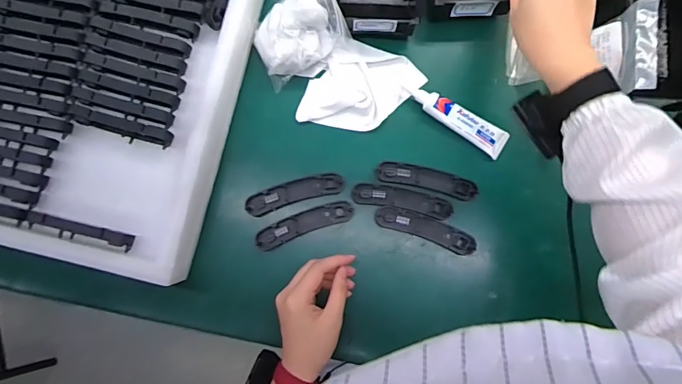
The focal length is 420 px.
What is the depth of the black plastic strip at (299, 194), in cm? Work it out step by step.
Edges: (244, 208), (343, 179)
Actual size ~ 12.7 cm
Size in pixels = sqrt((343 - 244)**2 + (208 - 179)**2) = 103 px
Distance = focal length * actual size / size in pixels = 420 * 12.7 / 103 = 51.8 cm
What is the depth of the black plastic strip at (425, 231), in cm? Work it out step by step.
Edges: (376, 211), (476, 247)
Actual size ~ 12.9 cm
Size in pixels = sqrt((476 - 376)**2 + (247 - 211)**2) = 106 px
Distance = focal length * actual size / size in pixels = 420 * 12.9 / 106 = 51.1 cm
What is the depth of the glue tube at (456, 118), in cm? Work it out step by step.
Edges: (403, 86), (500, 154)
Actual size ~ 14.7 cm
Size in pixels = sqrt((500 - 403)**2 + (154 - 86)**2) = 118 px
Distance = focal length * actual size / size in pixels = 420 * 14.7 / 118 = 52.3 cm
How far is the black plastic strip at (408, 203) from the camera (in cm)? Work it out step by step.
Edges: (352, 190), (453, 211)
Actual size ~ 12.6 cm
Size in pixels = sqrt((453 - 352)**2 + (211 - 190)**2) = 103 px
Distance = focal length * actual size / size in pixels = 420 * 12.6 / 103 = 51.4 cm
